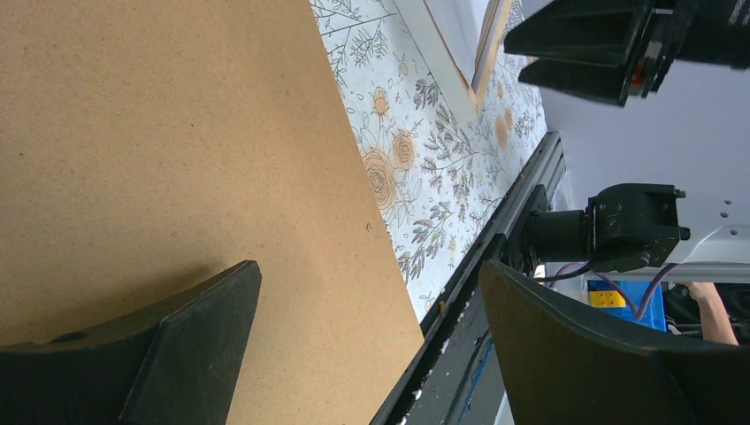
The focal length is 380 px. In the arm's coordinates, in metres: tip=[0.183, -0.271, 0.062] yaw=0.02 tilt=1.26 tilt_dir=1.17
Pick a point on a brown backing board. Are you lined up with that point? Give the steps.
Brown backing board: at (180, 163)
Where the gripper would land if it went straight down: (284, 267)
Gap right in the image ≈ -0.053 m
Gap up in the image ≈ 0.038 m
Image right, in the arm's axes = (cos(yaw), sin(yaw)) = (cos(0.02), sin(0.02)) = (1.000, 0.020)
Image up, in the arm's axes = (-sin(yaw), cos(yaw)) = (-0.020, 1.000)
Move = gap right * image right + gap up * image up = -0.053 * (1.000, 0.020) + 0.038 * (-0.020, 1.000) = (-0.054, 0.037) m
Target = tip + move = (0.183, -0.271) + (-0.054, 0.037) = (0.129, -0.234) m
Length of the move = sqrt((-0.054)^2 + 0.037^2) = 0.065 m
Lined up (within 0.02 m)? 0.065 >= 0.02, so no
